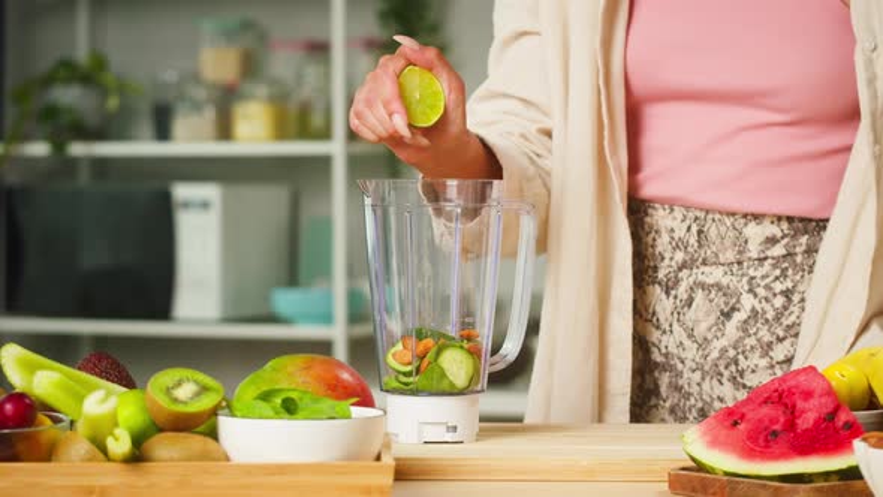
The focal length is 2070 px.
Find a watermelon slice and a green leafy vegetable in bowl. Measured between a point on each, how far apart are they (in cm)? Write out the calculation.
Watermelon slice: pixel (780, 433), depth: about 172.9 cm
Green leafy vegetable in bowl: pixel (292, 406), depth: about 172.0 cm
Gap in the image plane: about 40.7 cm
Depth gap = 172.9 - 172.0 = 0.9 cm
Total distance = sqrt(gap in the image plane^2 + depth gap^2) = sqrt(40.7^2 + 0.9^2) = 40.7 cm
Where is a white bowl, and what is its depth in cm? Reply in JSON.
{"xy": [303, 437], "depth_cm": 167.9}
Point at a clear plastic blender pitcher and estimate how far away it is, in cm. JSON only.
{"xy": [440, 297], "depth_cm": 196.7}
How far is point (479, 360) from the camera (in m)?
1.941
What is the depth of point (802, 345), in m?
2.238
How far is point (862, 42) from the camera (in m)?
2.187
